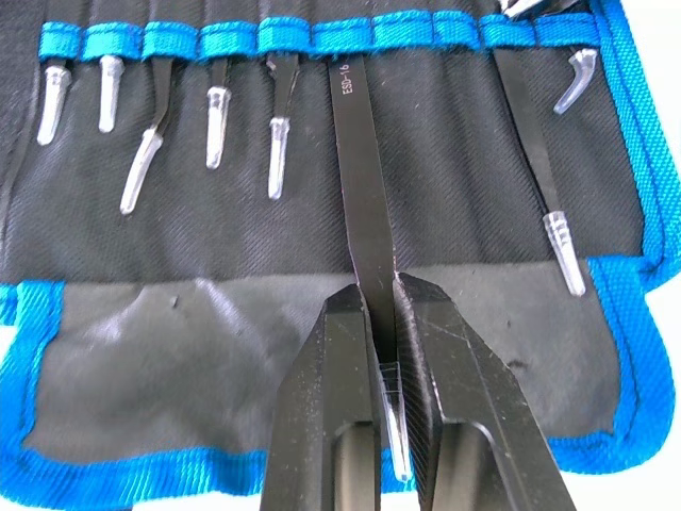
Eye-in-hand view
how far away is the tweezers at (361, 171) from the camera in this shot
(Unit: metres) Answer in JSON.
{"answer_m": 0.106}
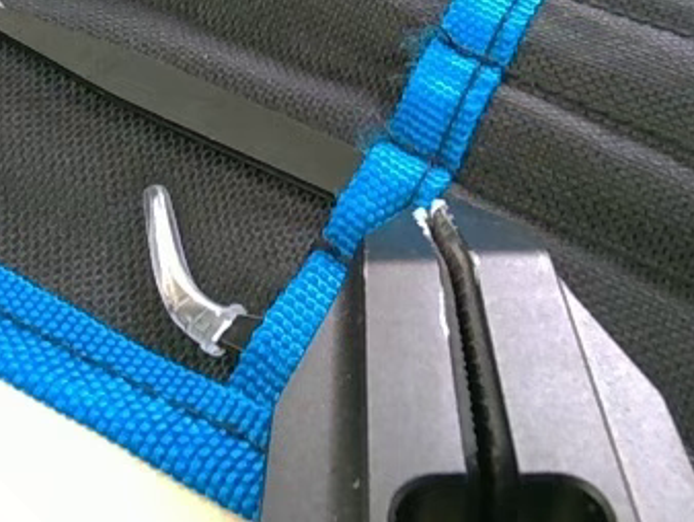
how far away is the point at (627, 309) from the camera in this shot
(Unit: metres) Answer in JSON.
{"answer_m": 0.106}
